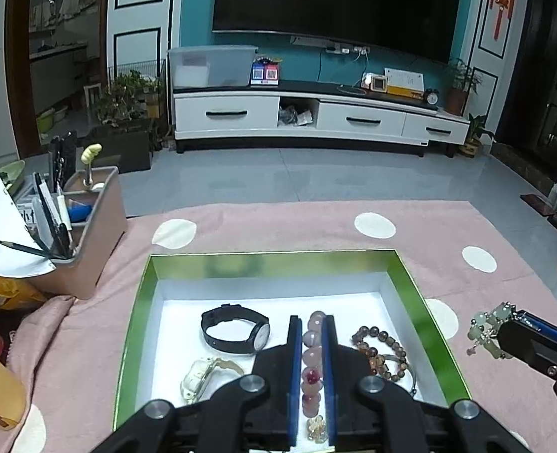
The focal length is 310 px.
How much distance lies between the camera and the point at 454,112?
197.6 centimetres

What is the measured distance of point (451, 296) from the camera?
372 millimetres

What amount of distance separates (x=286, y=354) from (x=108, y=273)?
0.368 metres

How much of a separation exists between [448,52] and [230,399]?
2510 mm

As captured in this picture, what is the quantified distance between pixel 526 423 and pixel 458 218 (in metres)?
0.420

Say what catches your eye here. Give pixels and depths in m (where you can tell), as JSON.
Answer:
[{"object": "brown bead bracelet", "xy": [382, 351]}, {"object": "beige desk organiser", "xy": [81, 238], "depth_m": 0.321}, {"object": "black watch", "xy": [234, 331], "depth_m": 0.319}, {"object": "green-walled box", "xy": [402, 274], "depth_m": 0.313}, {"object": "green jade bead bracelet", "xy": [490, 329]}, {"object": "pink-purple bead bracelet", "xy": [313, 369]}]

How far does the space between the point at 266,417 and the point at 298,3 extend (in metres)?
2.047

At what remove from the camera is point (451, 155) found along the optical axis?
2.119 meters

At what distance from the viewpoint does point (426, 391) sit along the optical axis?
24.6cm

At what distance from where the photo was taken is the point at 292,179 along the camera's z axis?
1578mm

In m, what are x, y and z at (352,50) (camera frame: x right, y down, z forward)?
(0.464, -1.190, 1.784)

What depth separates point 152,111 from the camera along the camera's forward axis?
1657 millimetres

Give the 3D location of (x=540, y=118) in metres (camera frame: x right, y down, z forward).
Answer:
(2.537, -1.141, 2.082)

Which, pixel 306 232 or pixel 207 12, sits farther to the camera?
pixel 207 12

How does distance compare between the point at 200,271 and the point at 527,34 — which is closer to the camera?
the point at 200,271

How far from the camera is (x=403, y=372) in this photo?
10.65 inches

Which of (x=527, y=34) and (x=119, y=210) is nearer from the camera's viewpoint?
(x=119, y=210)

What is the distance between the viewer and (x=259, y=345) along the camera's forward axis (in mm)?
295
